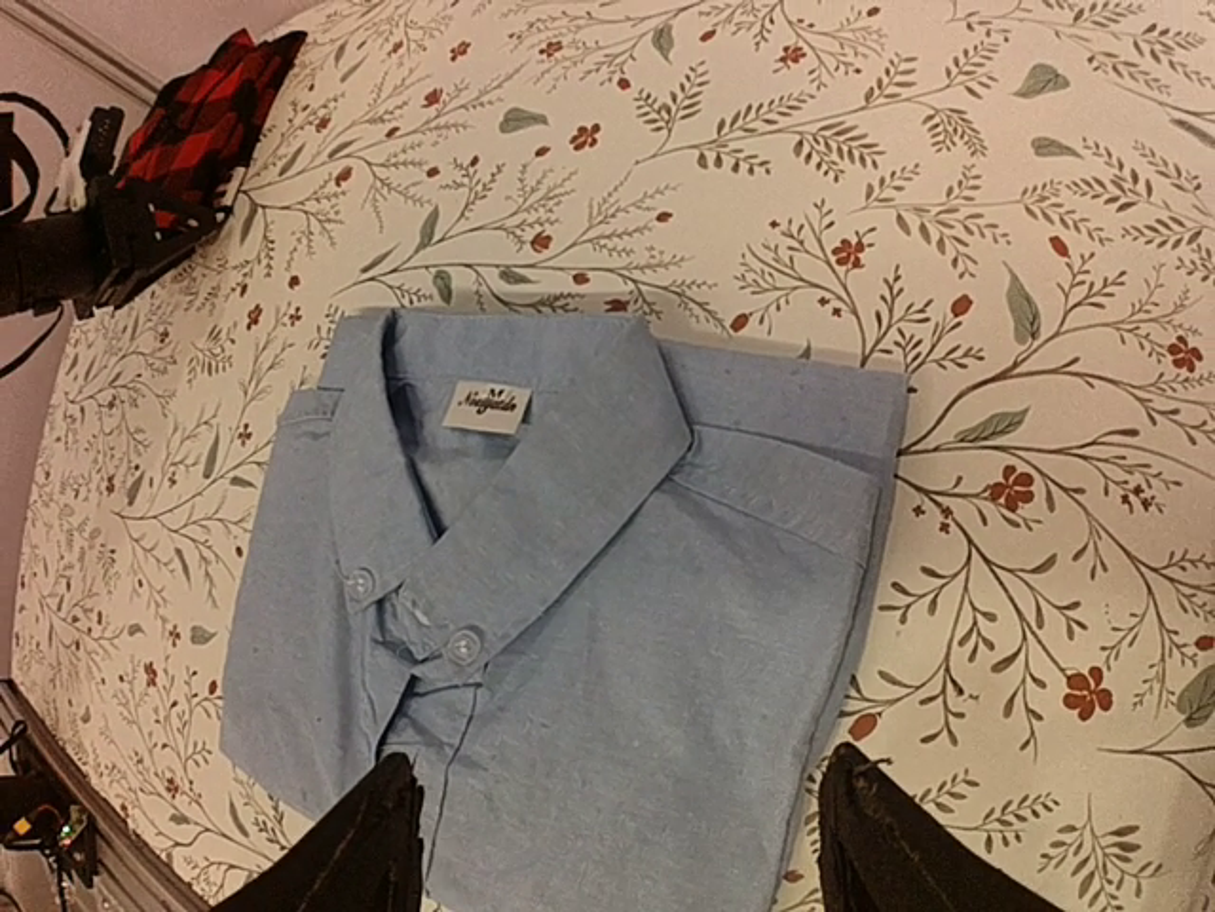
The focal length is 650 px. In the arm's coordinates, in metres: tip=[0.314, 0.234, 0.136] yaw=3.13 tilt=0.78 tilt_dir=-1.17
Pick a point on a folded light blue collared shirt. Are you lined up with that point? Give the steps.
Folded light blue collared shirt: at (570, 627)
Spot straight below the gripper: (745, 698)
Offset right in the image ≈ -0.056 m
Offset up in the image ≈ 0.024 m
Image right, in the arm's axes = (cos(yaw), sin(yaw)) = (cos(3.13), sin(3.13)) = (-1.000, 0.012)
Image up, in the arm's axes = (-sin(yaw), cos(yaw)) = (-0.012, -1.000)
Move = offset right × image right + offset up × image up = -0.056 × (-1.000, 0.012) + 0.024 × (-0.012, -1.000) = (0.056, -0.025) m
Goal = tip + move = (0.314, 0.234) + (0.056, -0.025) = (0.370, 0.209) m
Length of the move = √(0.056² + (-0.025)²) = 0.061 m
Lined up (within 0.02 m)? 0.061 ≥ 0.02, so no
